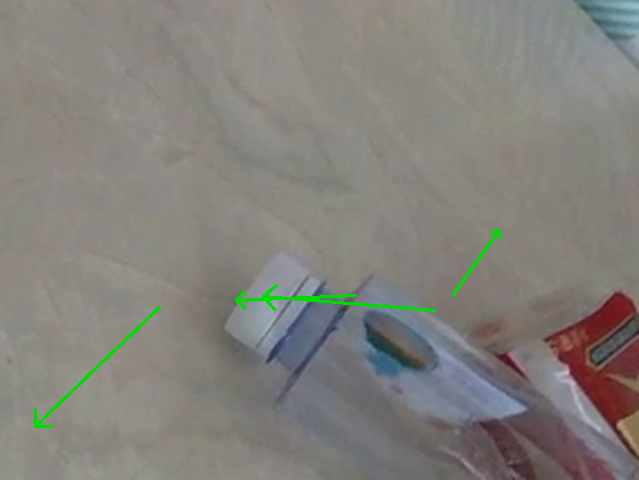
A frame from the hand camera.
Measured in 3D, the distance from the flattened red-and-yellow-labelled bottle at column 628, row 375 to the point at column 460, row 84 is 170 mm.
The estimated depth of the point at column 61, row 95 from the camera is 288 mm.
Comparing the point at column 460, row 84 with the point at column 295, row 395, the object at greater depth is the point at column 460, row 84.
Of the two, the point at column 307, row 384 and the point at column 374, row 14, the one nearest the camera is the point at column 307, row 384.
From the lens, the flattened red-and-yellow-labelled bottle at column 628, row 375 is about 330 mm away.
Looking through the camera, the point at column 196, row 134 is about 322 mm away.
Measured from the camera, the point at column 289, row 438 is 307 mm away.
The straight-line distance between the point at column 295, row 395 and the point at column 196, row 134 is 103 mm.
